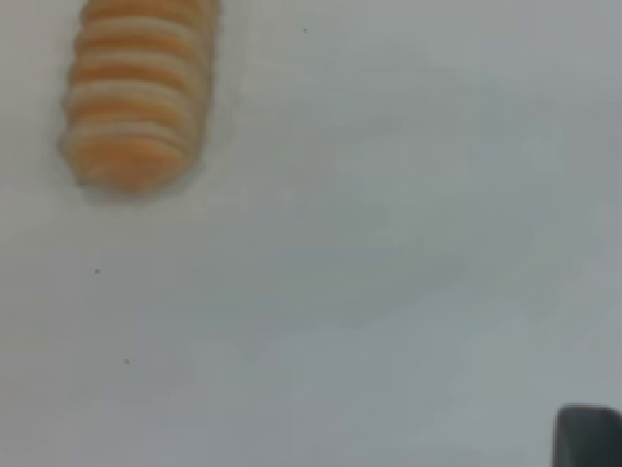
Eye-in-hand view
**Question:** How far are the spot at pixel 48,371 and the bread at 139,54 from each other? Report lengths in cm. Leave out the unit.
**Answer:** 15

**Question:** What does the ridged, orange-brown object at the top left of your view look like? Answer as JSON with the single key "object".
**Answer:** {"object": "bread"}

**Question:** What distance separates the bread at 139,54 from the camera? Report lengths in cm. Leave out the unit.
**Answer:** 45

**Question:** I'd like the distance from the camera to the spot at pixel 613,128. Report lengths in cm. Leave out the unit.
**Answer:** 49

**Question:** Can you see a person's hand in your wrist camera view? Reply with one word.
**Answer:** No

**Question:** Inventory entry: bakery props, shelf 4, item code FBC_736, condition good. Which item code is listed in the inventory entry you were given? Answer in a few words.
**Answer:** FBC_736

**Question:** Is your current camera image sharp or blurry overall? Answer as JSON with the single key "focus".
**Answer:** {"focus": "blurry"}

